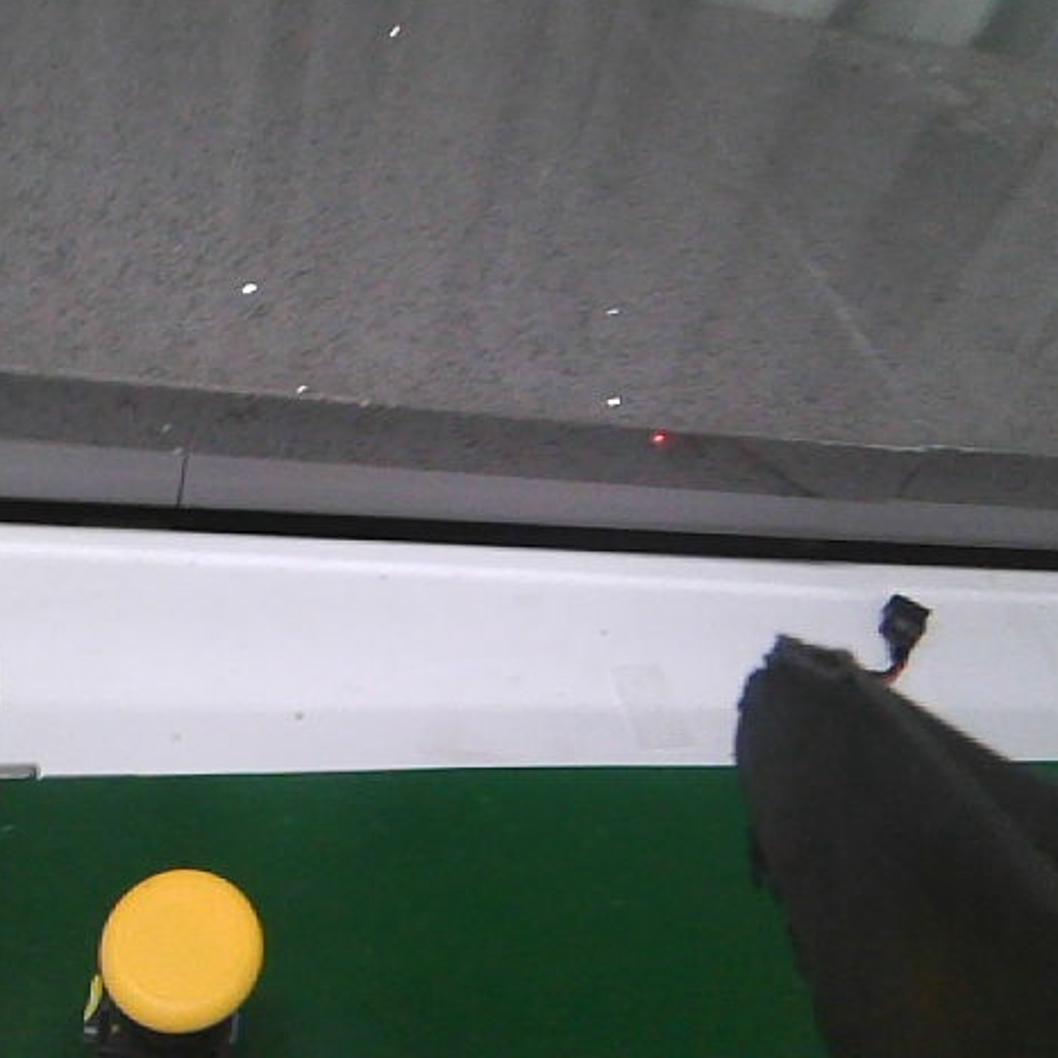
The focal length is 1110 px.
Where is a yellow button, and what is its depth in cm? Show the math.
Pixel: (180, 956)
Edge pixels: (101, 951), (262, 951)
Span in pixels = 262 − 101 = 161 px
Real span ≈ 3.5 cm
Depth = focal length × real span ÷ span in pixels = 1110 × 3.5 ÷ 161 = 24.1 cm
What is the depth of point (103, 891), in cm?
34.1
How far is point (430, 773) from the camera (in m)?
0.394
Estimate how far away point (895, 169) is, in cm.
85.0
